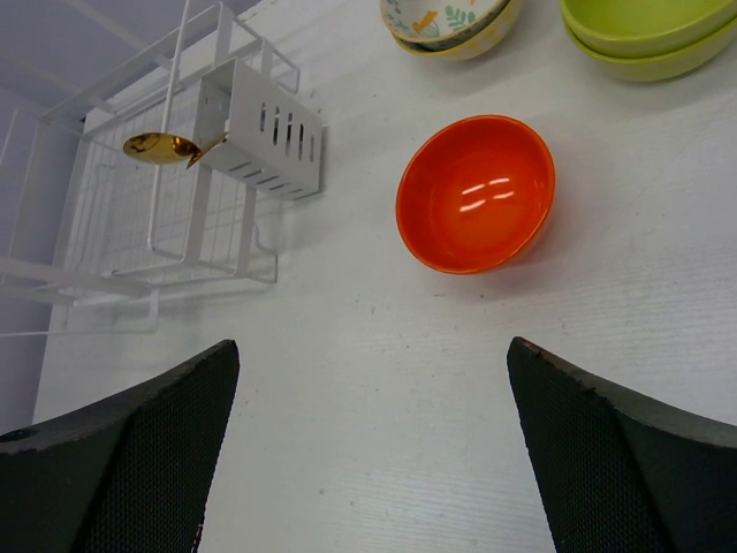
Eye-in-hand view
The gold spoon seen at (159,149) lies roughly 0.257 m from the fingertips.
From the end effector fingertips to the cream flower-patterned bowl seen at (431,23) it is 0.343 m.
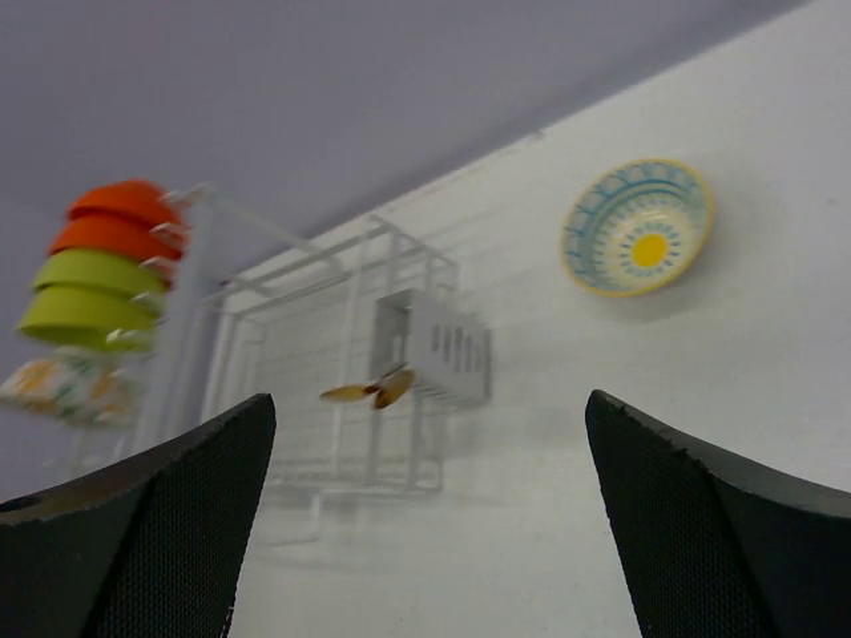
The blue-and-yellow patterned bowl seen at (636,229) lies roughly 0.367 m from the fingertips.
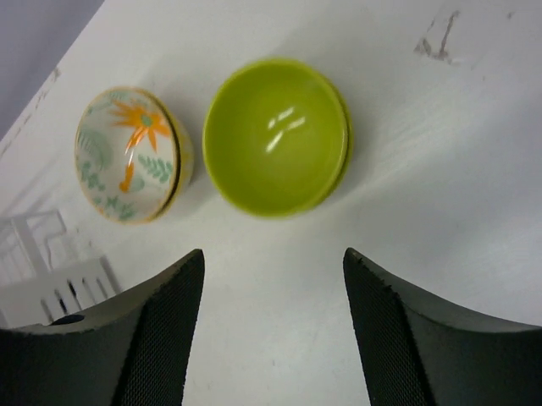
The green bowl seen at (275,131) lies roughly 0.148 m from the fingertips.
